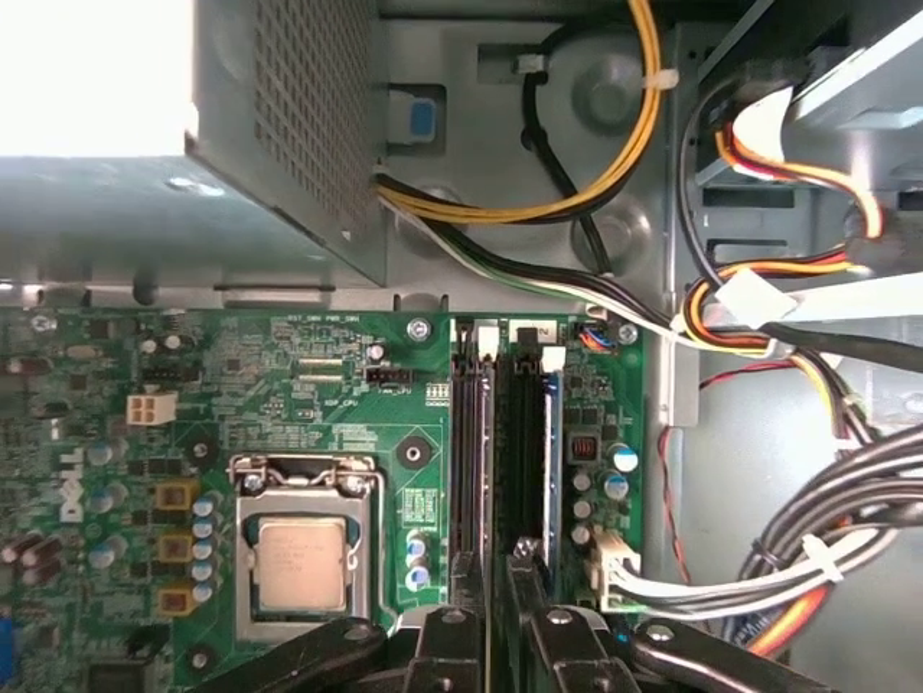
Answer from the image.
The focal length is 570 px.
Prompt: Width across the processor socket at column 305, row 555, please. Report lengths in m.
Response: 0.031 m

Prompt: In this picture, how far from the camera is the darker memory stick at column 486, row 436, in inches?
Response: 6.9 in

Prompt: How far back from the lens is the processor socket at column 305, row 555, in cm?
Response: 19.5 cm

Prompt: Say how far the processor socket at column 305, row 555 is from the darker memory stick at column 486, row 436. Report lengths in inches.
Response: 3.1 in

